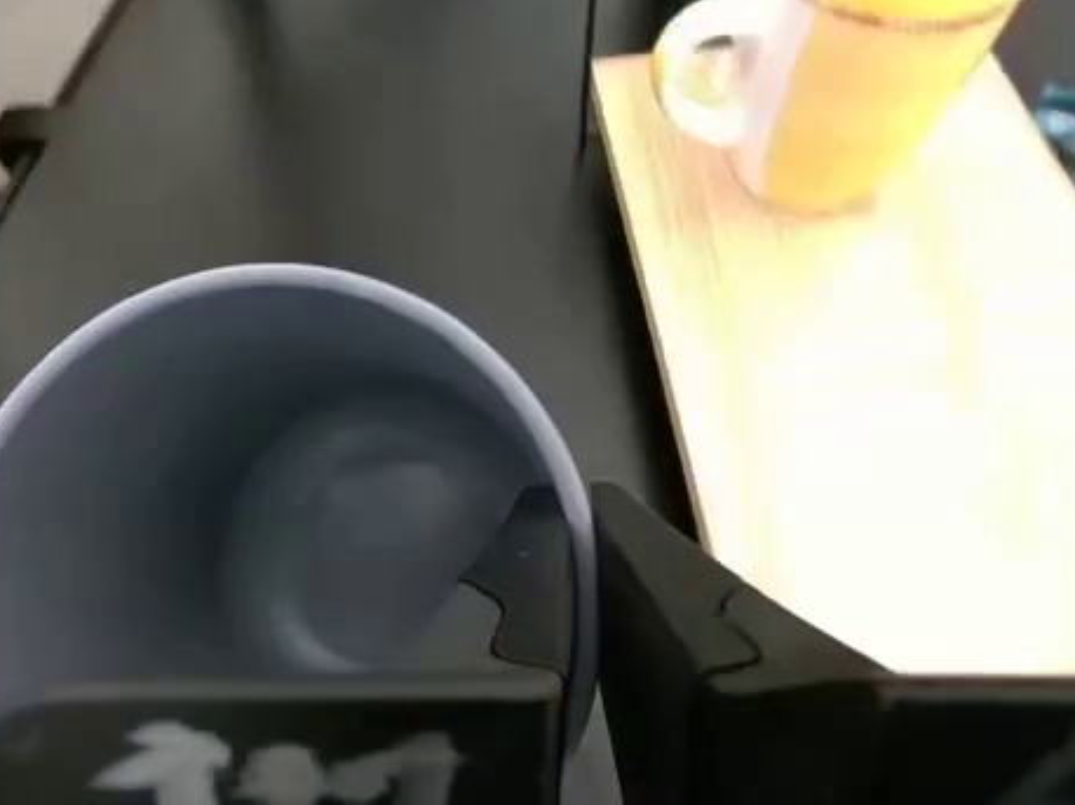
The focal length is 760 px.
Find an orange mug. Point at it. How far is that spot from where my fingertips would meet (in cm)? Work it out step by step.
Where the fingertips would meet: at (573, 514), depth: about 10.9 cm
Orange mug: at (848, 69), depth: about 24.8 cm
Forward = object depth - fingertip depth = 24.8 - 10.9 = 13.9 cm
Right of the fingertips: about 10.4 cm
Down from the fingertips: about -12.2 cm
Distance = sqrt(forward^2 + right^2 + down^2) = sqrt(13.9^2 + 10.4^2 + (-12.2)^2) = 21.2 cm
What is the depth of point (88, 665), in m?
0.123
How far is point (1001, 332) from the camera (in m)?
0.300
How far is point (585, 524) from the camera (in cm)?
9.0
